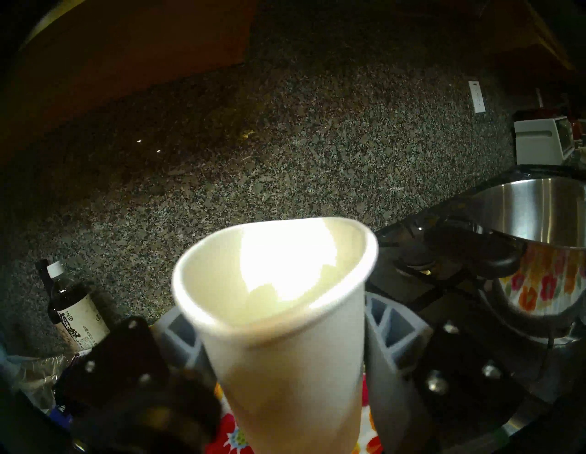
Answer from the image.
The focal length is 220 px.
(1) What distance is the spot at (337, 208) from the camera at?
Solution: 21.2 in.
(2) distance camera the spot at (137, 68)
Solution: 12.0 in.
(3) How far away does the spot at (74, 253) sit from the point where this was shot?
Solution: 15.0 in.
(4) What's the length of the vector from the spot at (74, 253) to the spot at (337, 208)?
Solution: 23.1 in.
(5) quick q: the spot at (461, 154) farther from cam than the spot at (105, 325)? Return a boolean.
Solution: True
